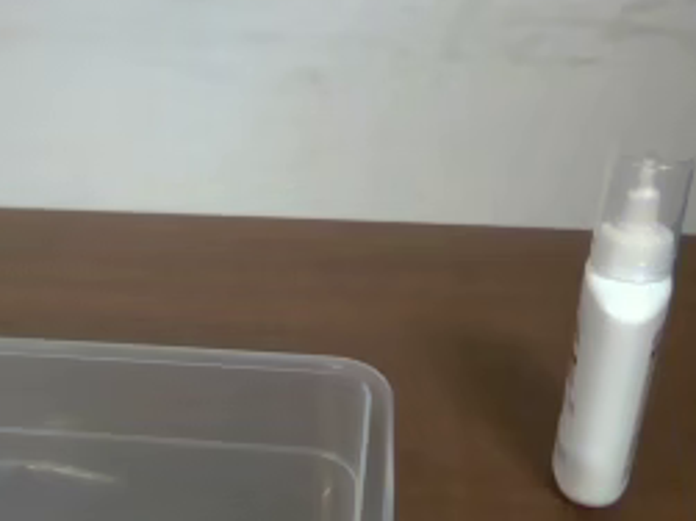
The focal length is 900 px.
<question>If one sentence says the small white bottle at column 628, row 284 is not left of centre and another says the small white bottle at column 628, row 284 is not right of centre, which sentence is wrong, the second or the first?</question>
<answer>the second</answer>
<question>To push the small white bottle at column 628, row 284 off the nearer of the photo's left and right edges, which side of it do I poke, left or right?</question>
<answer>left</answer>
